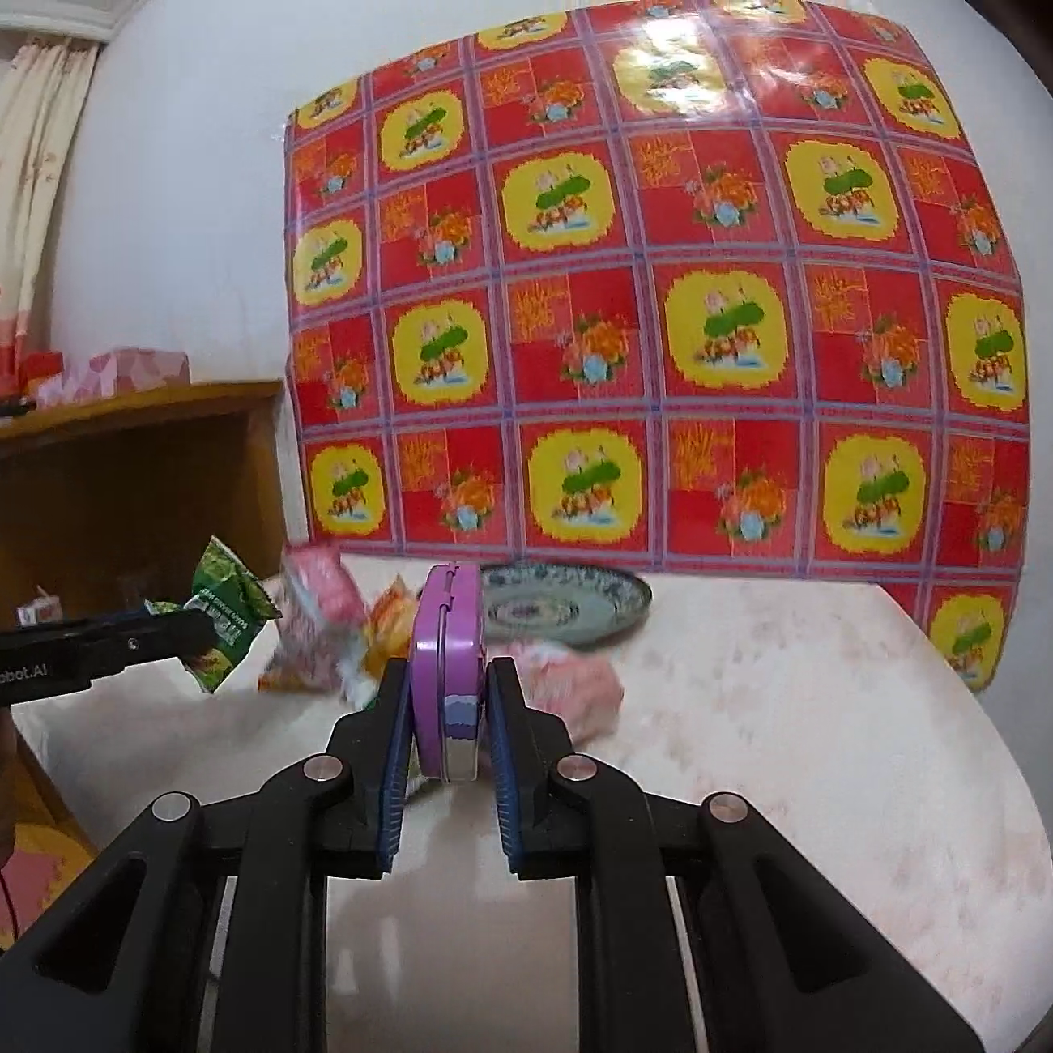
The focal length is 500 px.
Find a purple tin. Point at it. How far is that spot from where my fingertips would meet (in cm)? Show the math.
Where the fingertips would meet: pixel (457, 680), depth ≈ 12.9 cm
Purple tin: pixel (449, 616), depth ≈ 11.7 cm
Forward = object depth - fingertip depth = 11.7 - 12.9 = -1.2 cm
Right of the fingertips ≈ -0.2 cm
Down from the fingertips ≈ -1.9 cm
Total distance = √(forward² + right² + down²) = √((-1.2)² + (-0.2)² + (-1.9)²) = 2.3 cm
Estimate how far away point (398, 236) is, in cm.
46.9
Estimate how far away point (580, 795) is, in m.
0.07
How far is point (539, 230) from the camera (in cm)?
40.3
